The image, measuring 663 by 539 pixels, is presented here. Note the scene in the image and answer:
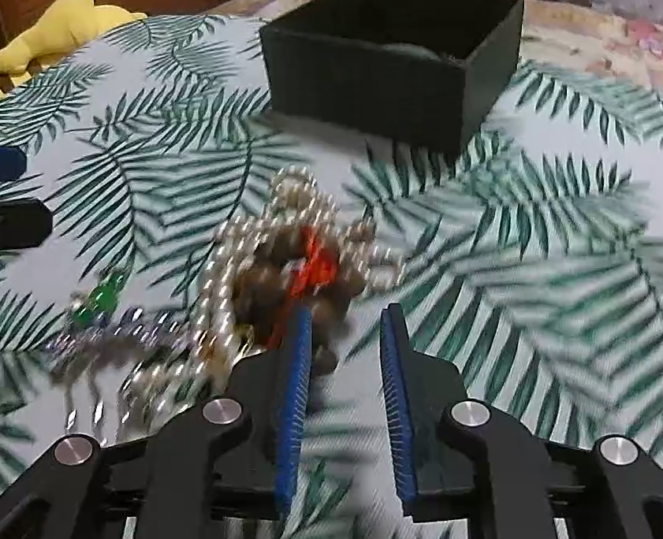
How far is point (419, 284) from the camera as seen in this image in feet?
0.65

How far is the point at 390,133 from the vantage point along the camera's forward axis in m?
0.26

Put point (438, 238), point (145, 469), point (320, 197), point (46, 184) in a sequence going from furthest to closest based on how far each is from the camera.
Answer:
1. point (46, 184)
2. point (320, 197)
3. point (438, 238)
4. point (145, 469)

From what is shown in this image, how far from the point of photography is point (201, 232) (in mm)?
230

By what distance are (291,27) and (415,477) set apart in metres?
0.28

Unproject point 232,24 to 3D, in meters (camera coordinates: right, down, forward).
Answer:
(-0.097, -0.231, 0.414)

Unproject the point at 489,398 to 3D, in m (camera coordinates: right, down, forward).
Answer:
(0.055, 0.047, 0.162)

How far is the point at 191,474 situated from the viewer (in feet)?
0.22

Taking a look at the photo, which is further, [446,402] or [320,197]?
[320,197]

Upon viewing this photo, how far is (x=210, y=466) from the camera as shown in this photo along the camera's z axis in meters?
0.07

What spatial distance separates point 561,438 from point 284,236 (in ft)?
0.41

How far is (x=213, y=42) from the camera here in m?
0.39

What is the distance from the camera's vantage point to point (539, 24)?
3.543ft

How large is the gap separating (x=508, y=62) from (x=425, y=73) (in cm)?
9.8

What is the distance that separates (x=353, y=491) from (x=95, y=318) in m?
0.13

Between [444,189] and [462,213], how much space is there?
19 millimetres

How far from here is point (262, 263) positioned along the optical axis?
0.19 m

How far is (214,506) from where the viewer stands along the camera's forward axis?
0.07 m

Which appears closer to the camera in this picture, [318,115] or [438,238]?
[438,238]

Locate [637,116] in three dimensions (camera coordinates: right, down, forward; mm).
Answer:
(205, -96, 266)

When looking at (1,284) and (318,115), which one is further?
(318,115)

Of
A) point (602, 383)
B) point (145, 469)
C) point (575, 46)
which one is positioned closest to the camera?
point (145, 469)
